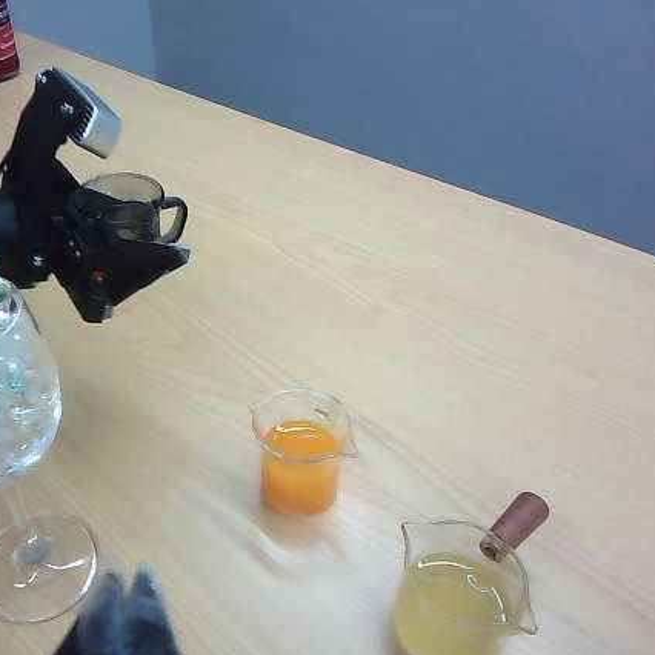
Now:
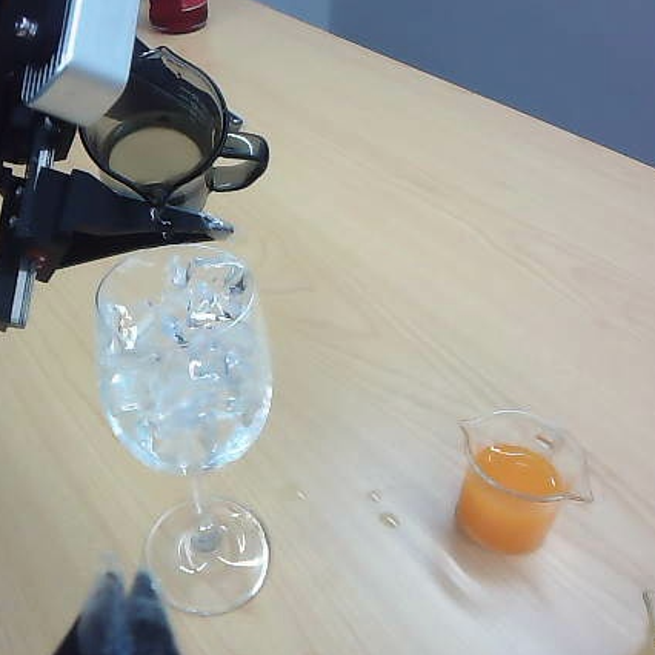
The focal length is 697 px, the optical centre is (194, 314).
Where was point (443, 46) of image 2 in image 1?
[259, 82]
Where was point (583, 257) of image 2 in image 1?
[360, 255]
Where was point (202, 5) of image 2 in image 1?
[12, 55]
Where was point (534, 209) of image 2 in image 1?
[319, 219]
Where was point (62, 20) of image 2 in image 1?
moved
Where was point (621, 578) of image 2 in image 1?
[399, 521]
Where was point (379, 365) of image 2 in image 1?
[191, 370]
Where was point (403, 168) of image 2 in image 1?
[208, 192]
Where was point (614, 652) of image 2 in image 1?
[395, 584]
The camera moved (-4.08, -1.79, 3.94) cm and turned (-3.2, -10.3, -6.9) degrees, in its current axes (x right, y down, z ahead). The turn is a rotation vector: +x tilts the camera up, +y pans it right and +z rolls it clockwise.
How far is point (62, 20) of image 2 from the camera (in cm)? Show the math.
Match in image 1: it moved, so can't triangulate
Estimated depth ≈ 19.1 cm
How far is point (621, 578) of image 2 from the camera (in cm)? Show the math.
Match in image 1: (399, 521)
Lens distortion: small
Corrected for the turn = (399, 521) rotated by (3.2, 10.3, 6.9) degrees = (513, 524)
Disparity in x = 513 − 621 = -108 px
Pixels from centre = 513 − 194 = 319 px
Depth = (focal length × move right − pixels from centre × move ahead) / disparity = (697 × (-4.08) − 319 × 3.94) / (-108) = (-2843.76 − 1256.86) / (-108) = -4100.62 / (-108) = 38.0 cm
